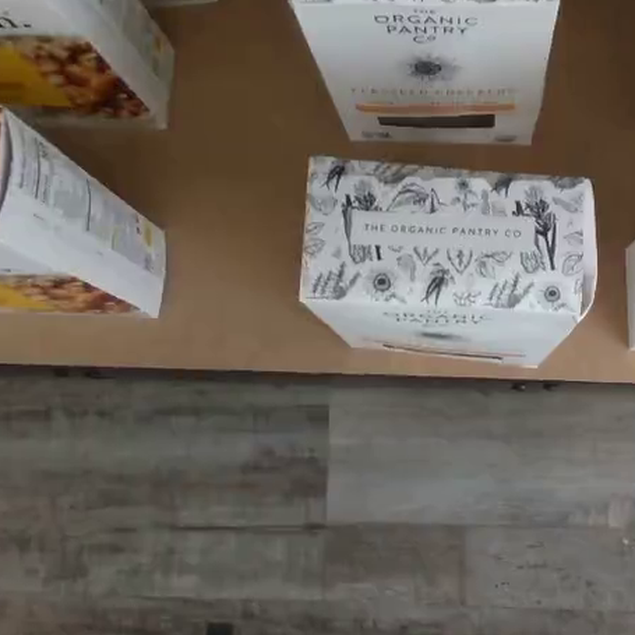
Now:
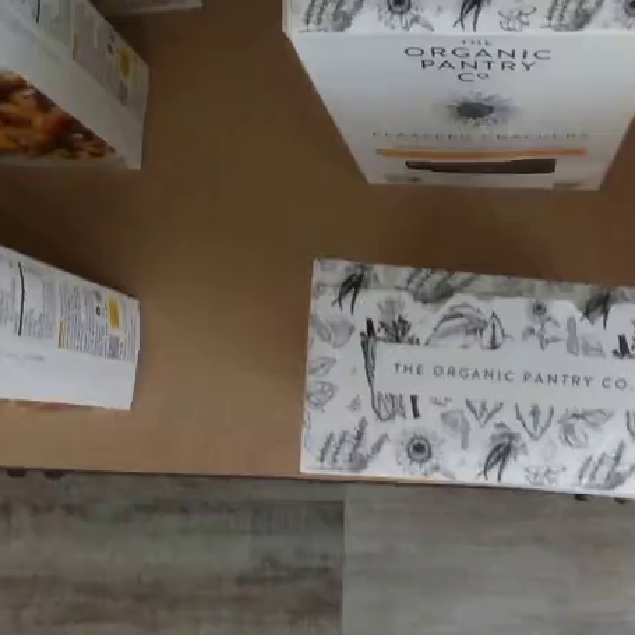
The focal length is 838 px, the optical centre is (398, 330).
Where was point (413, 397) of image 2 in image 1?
[377, 246]
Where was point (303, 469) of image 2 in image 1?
[301, 300]
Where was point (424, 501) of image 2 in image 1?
[395, 404]
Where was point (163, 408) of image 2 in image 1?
[185, 317]
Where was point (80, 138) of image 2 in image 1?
[124, 98]
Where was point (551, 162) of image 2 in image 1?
[491, 117]
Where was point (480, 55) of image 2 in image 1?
[428, 21]
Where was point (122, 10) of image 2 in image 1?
[152, 3]
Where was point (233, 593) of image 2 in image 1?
[237, 480]
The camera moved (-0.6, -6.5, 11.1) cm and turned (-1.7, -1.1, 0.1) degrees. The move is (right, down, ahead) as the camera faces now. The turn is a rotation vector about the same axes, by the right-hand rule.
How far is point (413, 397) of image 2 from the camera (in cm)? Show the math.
Same point in image 1: (377, 246)
Lens distortion: small
With the camera's turn undone = (377, 246) rotated by (1.7, 1.1, -0.1) degrees = (393, 221)
Parallax in y = 221 − 397 = -176 px
Pixels from centre = 221 − 330 = -109 px
Depth = (focal length × move down − pixels from centre × move ahead) ÷ parallax = (838 × (-6.5) − (-109) × 11.1) ÷ (-176) = (-5447 − (-1209.9)) ÷ (-176) = -4237.1 ÷ (-176) = 24.1 cm
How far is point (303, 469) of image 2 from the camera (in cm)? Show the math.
Same point in image 1: (301, 300)
Lens distortion: small
With the camera's turn undone = (301, 300) rotated by (1.7, 1.1, -0.1) degrees = (317, 275)
Parallax in y = 275 − 469 = -194 px
Pixels from centre = 275 − 330 = -55 px
Depth = (focal length × move down − pixels from centre × move ahead) ÷ parallax = (838 × (-6.5) − (-55) × 11.1) ÷ (-194) = (-5447 − (-610.5)) ÷ (-194) = -4836.5 ÷ (-194) = 24.9 cm
